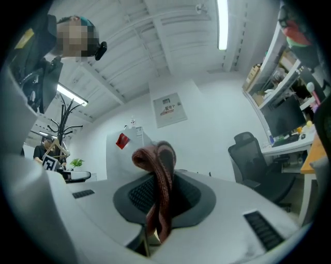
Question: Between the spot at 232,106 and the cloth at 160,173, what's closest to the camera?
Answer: the cloth at 160,173

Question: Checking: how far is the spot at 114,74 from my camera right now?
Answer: 1.29 m

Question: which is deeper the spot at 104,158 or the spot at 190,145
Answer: the spot at 104,158

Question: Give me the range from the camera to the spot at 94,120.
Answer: 2.19 m

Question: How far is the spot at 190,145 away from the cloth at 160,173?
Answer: 0.96 m

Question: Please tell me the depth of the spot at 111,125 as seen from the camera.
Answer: 1.80 m

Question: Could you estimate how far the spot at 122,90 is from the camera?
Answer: 1.74 m

